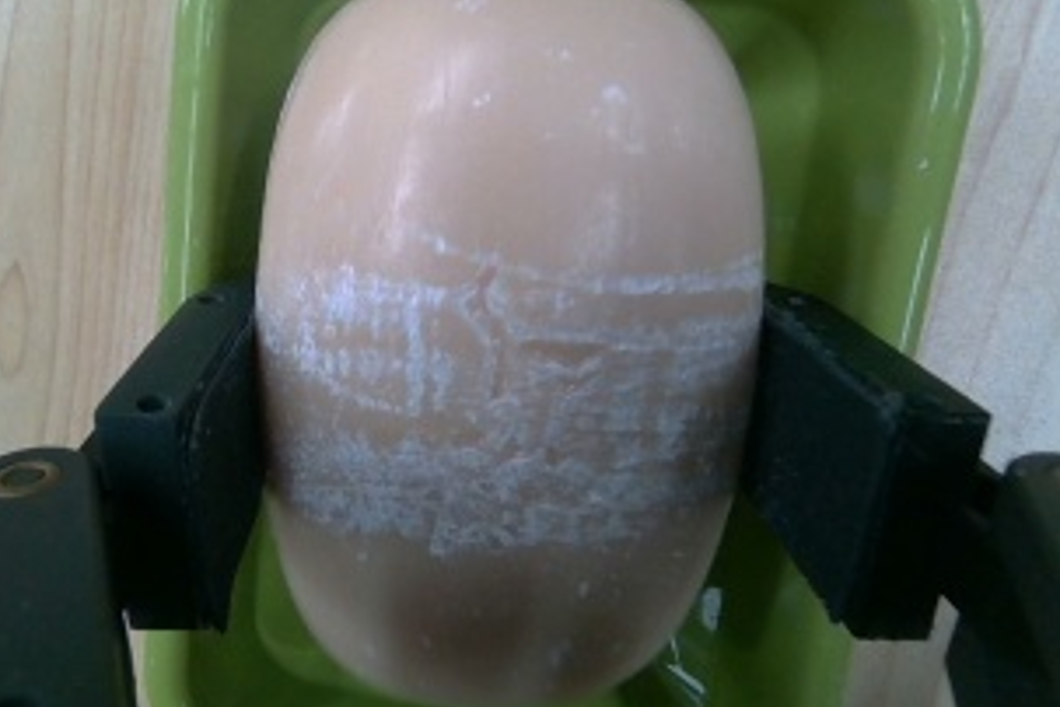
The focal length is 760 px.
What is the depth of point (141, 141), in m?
0.130
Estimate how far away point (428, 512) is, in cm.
7.0
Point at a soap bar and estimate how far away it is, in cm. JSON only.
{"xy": [509, 278], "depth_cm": 6.3}
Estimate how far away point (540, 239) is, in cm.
6.3
